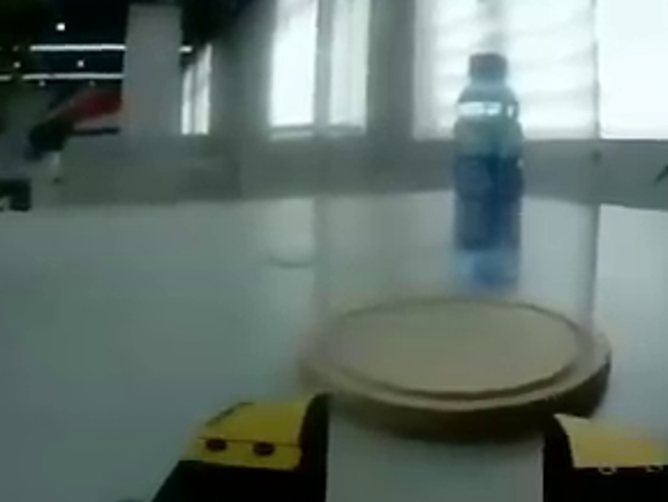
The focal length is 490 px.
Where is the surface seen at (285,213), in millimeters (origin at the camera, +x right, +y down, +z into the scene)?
(-96, -71, 959)

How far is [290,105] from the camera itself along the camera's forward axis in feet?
12.513

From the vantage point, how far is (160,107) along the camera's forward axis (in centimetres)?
467.2

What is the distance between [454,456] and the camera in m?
0.185

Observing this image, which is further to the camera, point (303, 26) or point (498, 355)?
point (303, 26)

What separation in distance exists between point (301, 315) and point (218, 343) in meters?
0.078

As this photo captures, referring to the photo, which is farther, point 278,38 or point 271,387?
point 278,38

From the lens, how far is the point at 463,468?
0.177m

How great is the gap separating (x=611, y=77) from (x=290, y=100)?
9.414 ft

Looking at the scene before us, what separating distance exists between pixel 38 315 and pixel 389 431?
31.1cm

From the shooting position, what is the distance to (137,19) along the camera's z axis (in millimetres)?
4439

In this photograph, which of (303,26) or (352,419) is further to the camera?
(303,26)

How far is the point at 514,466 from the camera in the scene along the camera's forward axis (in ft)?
0.568

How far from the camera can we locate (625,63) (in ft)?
4.103

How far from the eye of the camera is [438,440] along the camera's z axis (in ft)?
0.650

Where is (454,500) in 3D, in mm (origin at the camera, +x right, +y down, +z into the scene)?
(38, 92, 158)

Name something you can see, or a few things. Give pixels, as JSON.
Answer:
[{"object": "bottle", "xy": [488, 172]}, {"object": "dome", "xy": [458, 121]}]

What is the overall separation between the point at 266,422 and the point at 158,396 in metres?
0.166
